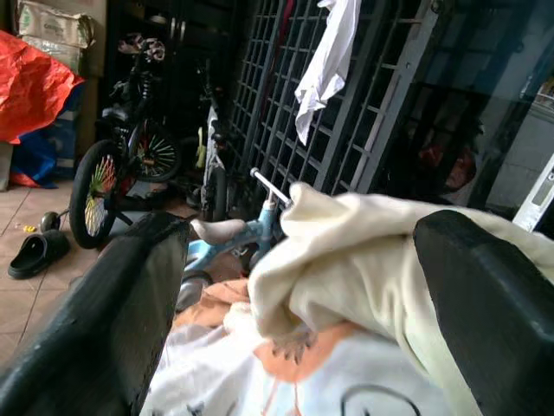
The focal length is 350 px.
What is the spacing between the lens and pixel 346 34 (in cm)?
104.6

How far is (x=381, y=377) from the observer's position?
182 millimetres

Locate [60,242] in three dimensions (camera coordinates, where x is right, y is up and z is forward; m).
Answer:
(-0.771, -0.140, 1.256)

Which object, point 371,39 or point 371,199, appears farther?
point 371,39

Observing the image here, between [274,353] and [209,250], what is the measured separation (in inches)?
40.11

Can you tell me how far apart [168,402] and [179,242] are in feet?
0.608

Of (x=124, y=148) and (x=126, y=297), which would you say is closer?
(x=126, y=297)

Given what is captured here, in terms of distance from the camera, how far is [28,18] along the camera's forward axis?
5.109ft

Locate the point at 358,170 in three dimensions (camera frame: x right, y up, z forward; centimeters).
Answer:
(24.8, 10.0, 110.3)

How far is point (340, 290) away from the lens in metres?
0.178

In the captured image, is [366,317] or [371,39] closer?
[366,317]

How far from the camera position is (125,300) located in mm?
62

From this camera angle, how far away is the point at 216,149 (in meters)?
1.602

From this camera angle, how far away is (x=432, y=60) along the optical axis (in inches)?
39.41

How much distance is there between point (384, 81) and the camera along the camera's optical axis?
1.030 m

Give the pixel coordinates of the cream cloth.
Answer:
(363, 259)

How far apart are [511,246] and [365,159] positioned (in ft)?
3.405

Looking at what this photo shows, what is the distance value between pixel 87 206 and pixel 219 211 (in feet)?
1.534
